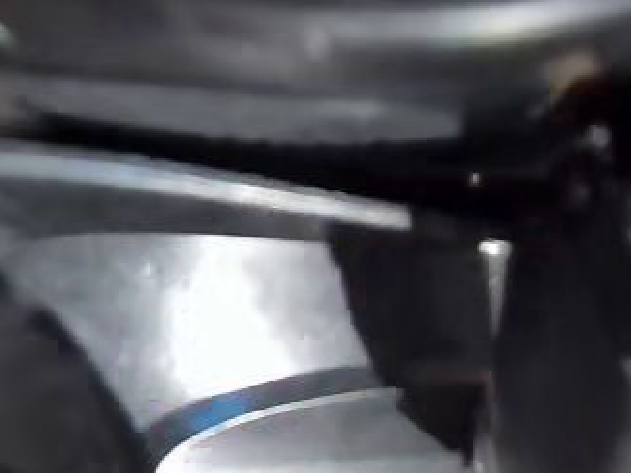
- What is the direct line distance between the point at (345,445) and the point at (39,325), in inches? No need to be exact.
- roughly 3 inches
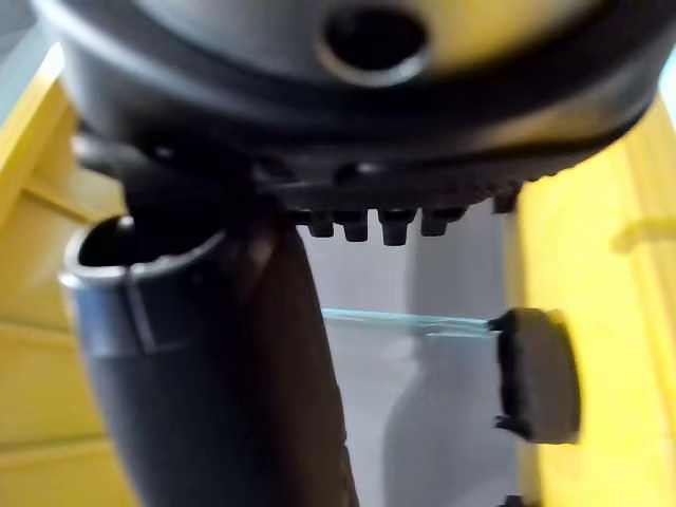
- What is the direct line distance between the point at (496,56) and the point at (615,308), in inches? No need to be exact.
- roughly 8 inches
